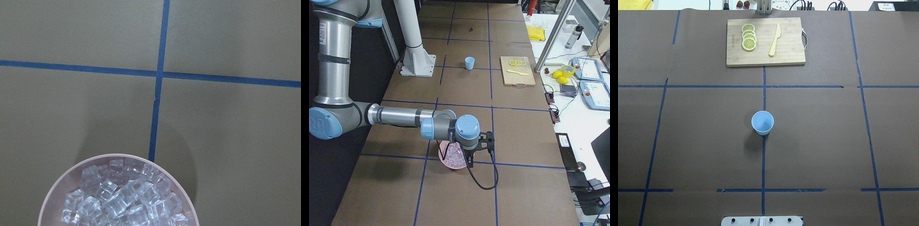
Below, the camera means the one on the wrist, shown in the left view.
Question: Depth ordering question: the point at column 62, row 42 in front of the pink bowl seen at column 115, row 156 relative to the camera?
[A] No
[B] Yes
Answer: A

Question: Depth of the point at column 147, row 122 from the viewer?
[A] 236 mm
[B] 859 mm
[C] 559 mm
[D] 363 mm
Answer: D

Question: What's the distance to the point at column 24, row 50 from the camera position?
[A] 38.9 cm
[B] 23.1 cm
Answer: A

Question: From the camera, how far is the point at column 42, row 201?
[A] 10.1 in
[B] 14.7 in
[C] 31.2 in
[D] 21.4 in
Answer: B

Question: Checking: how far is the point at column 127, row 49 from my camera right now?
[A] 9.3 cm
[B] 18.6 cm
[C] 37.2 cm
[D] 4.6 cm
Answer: C

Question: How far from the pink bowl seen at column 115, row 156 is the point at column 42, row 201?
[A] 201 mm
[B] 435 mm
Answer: A

